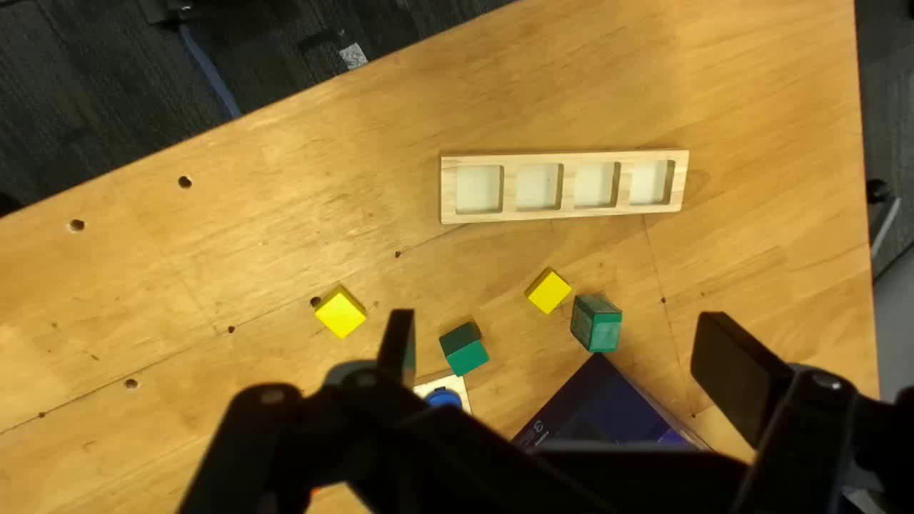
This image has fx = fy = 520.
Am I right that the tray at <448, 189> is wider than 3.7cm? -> Yes
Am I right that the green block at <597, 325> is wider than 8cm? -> No
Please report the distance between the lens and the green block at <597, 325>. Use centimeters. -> 44.4cm
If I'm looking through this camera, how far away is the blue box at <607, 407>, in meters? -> 0.448m
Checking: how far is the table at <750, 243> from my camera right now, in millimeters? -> 498mm
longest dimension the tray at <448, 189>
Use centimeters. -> 21.3cm
